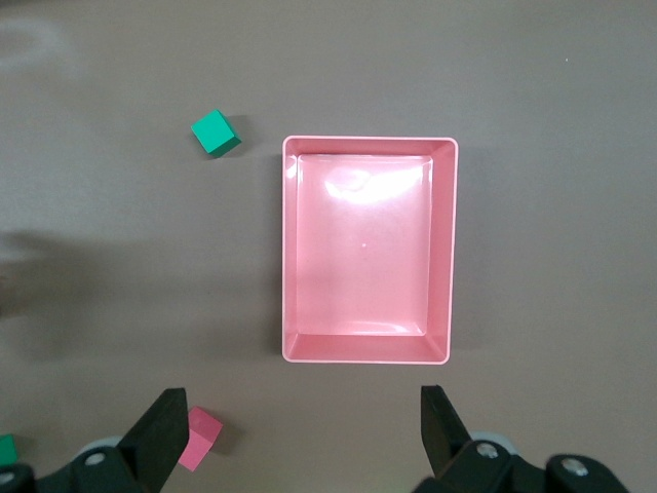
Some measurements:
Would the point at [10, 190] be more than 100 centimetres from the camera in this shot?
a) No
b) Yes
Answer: a
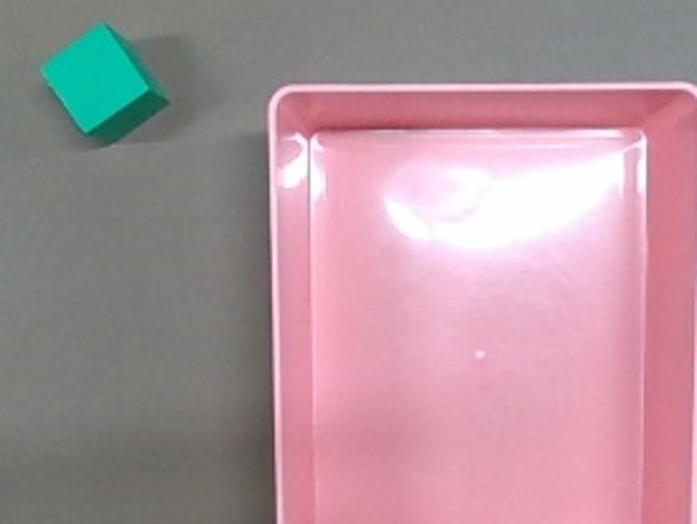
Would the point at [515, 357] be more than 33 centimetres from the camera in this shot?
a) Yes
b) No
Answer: a
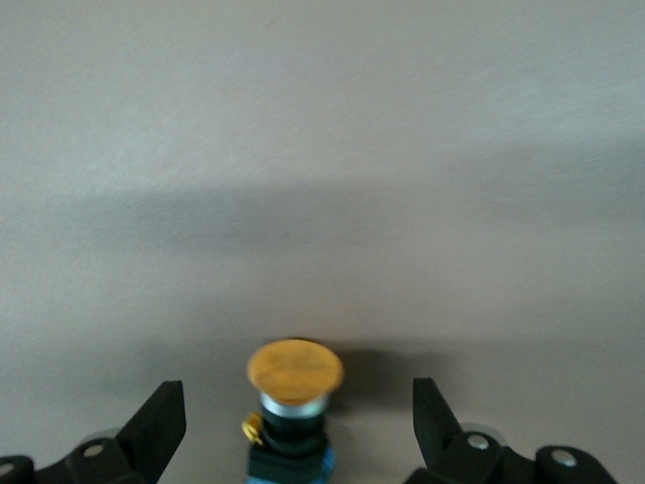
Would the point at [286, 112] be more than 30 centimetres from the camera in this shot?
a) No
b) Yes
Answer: a
